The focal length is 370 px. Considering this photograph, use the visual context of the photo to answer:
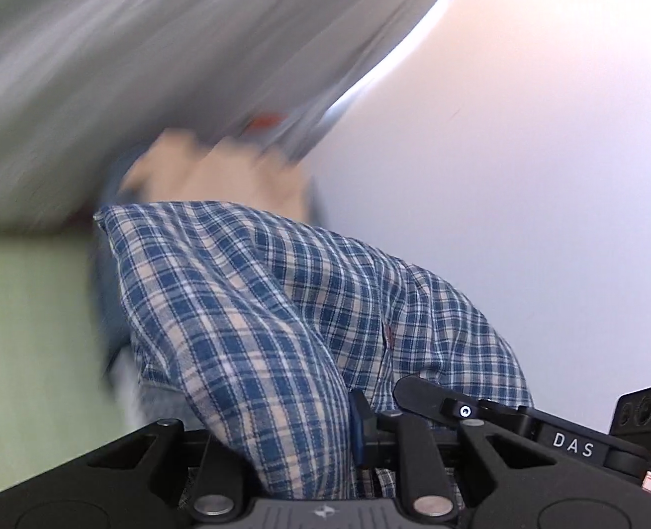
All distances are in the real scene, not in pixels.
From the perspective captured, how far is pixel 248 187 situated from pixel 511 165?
0.316m

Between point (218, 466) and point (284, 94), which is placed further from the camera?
point (284, 94)

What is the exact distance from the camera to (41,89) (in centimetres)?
28.2

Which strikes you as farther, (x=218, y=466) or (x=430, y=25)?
(x=430, y=25)

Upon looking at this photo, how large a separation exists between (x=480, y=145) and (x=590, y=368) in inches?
11.57

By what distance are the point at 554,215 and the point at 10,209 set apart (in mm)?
661

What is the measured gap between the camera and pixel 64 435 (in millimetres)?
298

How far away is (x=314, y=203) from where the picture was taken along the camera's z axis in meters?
0.559

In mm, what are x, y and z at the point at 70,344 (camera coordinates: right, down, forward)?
(-328, 93, 390)

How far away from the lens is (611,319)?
1.016ft

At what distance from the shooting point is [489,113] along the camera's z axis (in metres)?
0.420

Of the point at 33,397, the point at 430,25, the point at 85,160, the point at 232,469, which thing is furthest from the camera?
the point at 430,25

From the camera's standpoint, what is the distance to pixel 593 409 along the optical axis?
0.996ft

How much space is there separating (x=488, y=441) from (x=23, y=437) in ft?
1.372

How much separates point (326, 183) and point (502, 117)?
27.1 centimetres

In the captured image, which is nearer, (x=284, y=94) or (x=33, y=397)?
(x=33, y=397)

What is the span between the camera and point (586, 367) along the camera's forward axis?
1.047 ft

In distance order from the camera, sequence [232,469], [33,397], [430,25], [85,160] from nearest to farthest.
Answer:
[232,469] < [33,397] < [85,160] < [430,25]

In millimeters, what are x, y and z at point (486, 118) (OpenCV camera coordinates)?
(204, -192, 422)

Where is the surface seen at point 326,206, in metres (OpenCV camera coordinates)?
(0.001, -0.086, 0.547)

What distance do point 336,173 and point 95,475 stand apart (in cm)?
52.2

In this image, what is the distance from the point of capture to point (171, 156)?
384 mm

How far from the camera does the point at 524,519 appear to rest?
4.6cm
